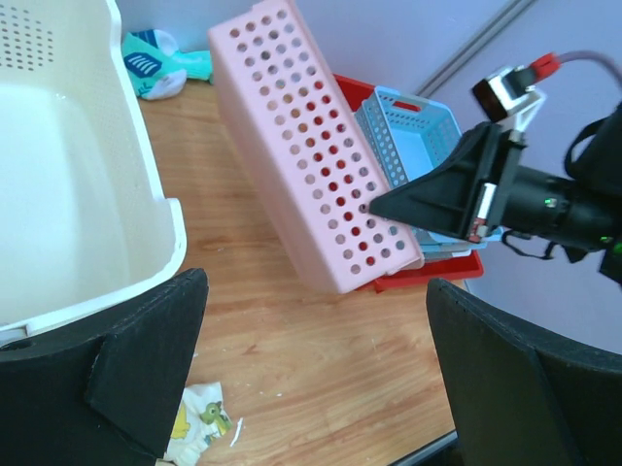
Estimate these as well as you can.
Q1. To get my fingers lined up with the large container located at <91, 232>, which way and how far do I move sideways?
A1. 0.284 m to the left

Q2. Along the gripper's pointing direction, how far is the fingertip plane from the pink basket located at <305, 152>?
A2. 0.187 m

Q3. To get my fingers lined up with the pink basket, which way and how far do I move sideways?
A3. 0.013 m to the left

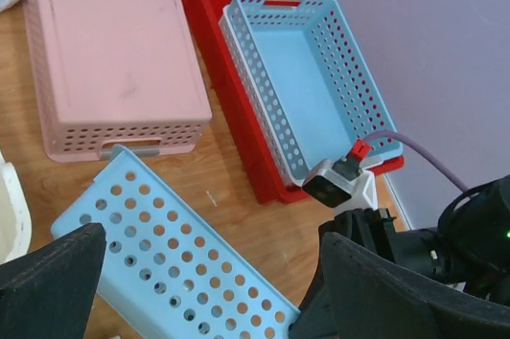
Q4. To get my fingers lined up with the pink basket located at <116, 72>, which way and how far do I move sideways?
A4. 0.122 m to the left

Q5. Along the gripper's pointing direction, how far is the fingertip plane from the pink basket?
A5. 0.311 m

